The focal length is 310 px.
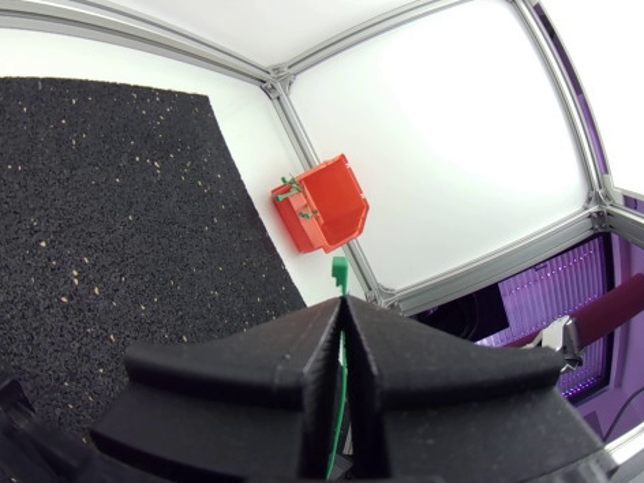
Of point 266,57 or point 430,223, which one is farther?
point 430,223

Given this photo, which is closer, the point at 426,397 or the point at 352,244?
the point at 426,397

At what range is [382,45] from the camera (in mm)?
683

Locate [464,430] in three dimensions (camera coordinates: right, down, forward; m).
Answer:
(0.019, 0.026, 0.033)

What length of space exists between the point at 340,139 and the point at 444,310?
0.97m

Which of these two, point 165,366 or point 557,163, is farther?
point 557,163

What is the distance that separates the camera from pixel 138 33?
294 millimetres

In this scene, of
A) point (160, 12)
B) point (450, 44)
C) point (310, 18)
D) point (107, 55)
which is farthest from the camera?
point (450, 44)

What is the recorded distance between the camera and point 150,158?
11.73 inches

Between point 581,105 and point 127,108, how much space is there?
1.00 metres

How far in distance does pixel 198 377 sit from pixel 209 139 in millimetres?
439

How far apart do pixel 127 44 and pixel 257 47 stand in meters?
0.36

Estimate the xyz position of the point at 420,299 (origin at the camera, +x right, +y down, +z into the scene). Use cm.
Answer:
(28.0, 16.9, 84.5)

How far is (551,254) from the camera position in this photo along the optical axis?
70.4cm

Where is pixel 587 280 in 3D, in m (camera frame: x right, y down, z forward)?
(2.594, 0.446, 2.209)

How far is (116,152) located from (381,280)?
2.522ft

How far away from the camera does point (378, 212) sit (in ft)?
2.72

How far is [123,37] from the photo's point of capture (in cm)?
28.3

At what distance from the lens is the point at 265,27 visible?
0.52m

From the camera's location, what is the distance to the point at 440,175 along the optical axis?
0.76m

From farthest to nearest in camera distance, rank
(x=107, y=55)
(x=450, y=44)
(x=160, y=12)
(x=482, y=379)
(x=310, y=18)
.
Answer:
(x=450, y=44)
(x=310, y=18)
(x=160, y=12)
(x=107, y=55)
(x=482, y=379)

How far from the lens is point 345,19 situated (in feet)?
2.00

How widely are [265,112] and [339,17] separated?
29.7cm
